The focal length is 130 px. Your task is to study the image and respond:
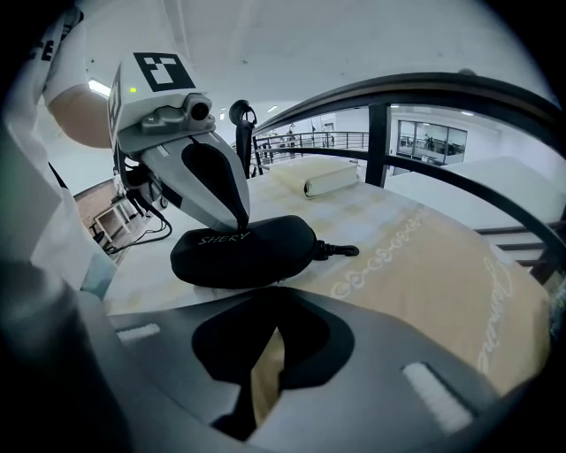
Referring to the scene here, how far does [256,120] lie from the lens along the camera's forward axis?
76.2 centimetres

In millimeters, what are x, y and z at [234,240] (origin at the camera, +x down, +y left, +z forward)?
(15, 38, 107)

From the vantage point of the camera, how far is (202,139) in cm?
11.2

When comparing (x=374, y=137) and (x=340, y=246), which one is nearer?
(x=340, y=246)

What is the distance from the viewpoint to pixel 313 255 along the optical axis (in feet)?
0.366

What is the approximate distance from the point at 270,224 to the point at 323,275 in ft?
0.235

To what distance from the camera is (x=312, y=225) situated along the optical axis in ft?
0.630

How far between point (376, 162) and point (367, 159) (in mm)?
33

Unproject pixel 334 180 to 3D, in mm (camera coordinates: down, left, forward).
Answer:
(-89, -115, 266)

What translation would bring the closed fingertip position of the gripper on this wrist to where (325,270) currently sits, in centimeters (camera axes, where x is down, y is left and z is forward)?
(-0.5, -5.2, 2.0)

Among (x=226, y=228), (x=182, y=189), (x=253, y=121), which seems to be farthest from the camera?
(x=253, y=121)

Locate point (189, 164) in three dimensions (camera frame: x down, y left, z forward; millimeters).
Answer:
(-50, 77, 95)

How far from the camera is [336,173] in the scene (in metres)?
0.261

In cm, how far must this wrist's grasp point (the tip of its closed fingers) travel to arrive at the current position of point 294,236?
4.5

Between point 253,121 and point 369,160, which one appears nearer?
point 369,160

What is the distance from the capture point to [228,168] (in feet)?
0.405

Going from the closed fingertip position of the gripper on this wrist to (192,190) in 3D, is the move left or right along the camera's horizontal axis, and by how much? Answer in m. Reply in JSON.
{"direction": "left", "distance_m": 0.062}

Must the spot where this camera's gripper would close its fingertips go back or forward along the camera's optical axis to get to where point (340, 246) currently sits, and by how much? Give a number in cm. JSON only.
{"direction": "forward", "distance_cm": 3.5}

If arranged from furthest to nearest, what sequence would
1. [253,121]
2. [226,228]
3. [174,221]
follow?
[253,121] > [174,221] > [226,228]

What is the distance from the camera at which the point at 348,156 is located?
0.441 m

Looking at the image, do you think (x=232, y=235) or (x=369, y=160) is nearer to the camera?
(x=232, y=235)

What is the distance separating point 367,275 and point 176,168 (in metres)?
0.193

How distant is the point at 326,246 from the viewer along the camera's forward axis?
0.141 metres

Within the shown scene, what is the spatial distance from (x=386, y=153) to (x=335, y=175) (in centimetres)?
22.8

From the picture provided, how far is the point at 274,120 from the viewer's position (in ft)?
2.463

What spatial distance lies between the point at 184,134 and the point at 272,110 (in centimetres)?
556.0
